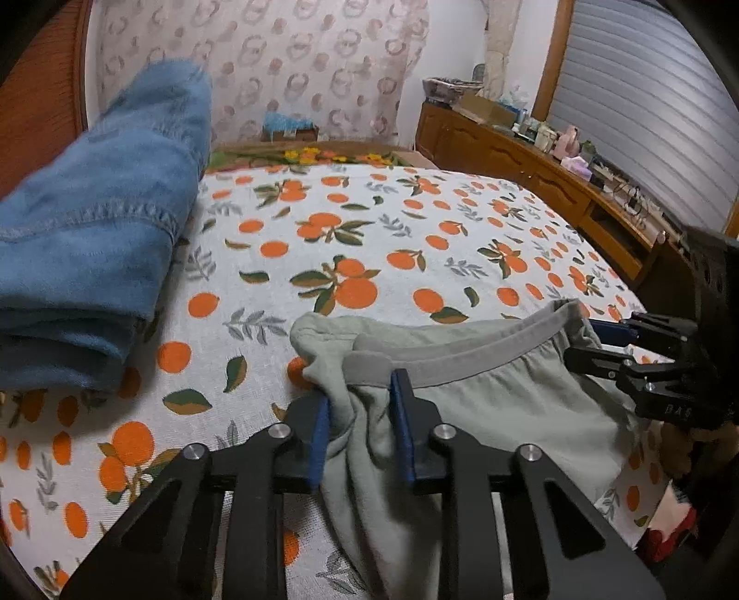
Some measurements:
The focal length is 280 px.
For this image, determine the depth of the white bedsheet at x=369, y=239. Tell me briefly.
Roughly 21.5 cm from the viewpoint.
Depth of the point at x=159, y=277 from the viewer? Tell me briefly.
11.1 cm or so.
How far off is the white bedsheet at x=369, y=239 from the cluttered wooden dresser at x=531, y=161? Tell me briefly.
Somewhere around 140.6 cm.
Of the point at x=206, y=495 and the cluttered wooden dresser at x=531, y=161, which one is farther from the camera? Tell me briefly.
The cluttered wooden dresser at x=531, y=161 lies farther out.
What distance is the point at x=353, y=277 from the camera at? Tell me briefly.
Estimated at 18.4 cm.
Depth of the point at x=227, y=396 from the viewer? Tell me briefly.
11.8 cm or so.
Where along the depth axis is the point at x=391, y=161, counting from the camera? Tell me briefly.
It's about 111.9 cm away.
